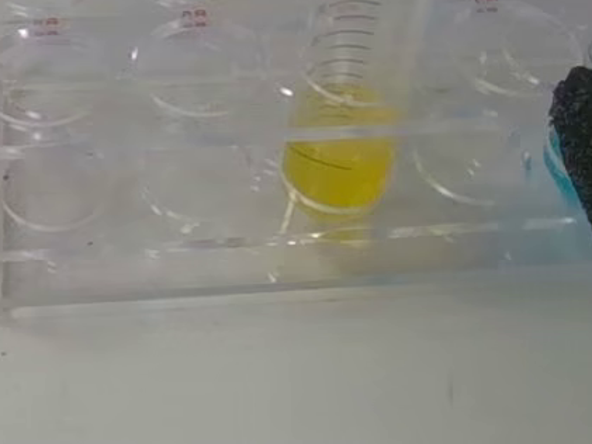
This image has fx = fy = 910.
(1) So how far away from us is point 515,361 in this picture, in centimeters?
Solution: Approximately 26.8 cm.
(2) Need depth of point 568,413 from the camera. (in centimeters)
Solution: Approximately 26.2 cm.
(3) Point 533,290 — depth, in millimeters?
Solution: Approximately 282 mm.
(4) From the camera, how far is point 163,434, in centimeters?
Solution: I'd say 23.9 cm.
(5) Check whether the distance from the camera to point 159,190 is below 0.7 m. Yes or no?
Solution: Yes.
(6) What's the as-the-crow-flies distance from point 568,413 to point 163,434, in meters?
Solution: Somewhere around 0.108 m.
